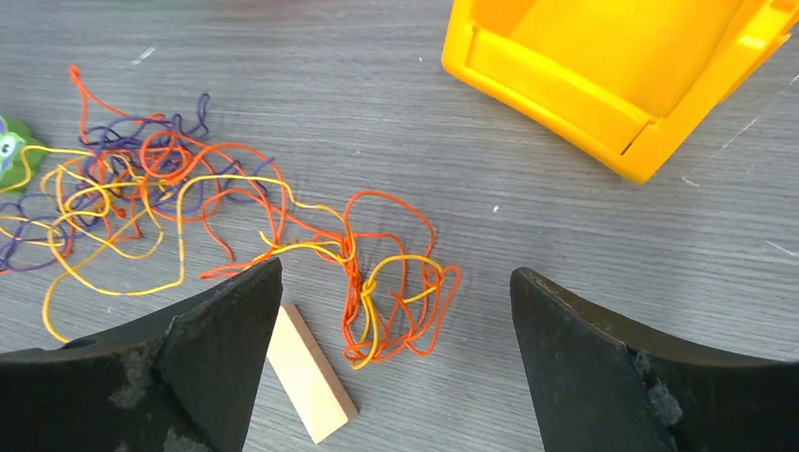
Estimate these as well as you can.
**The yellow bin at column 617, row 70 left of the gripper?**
no

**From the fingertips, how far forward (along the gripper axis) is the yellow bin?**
about 124mm

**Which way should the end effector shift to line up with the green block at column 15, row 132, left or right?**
left

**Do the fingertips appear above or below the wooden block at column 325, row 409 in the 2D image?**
above

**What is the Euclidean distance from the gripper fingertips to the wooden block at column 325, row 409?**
about 114mm

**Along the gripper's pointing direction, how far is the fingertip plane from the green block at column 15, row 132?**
about 192mm

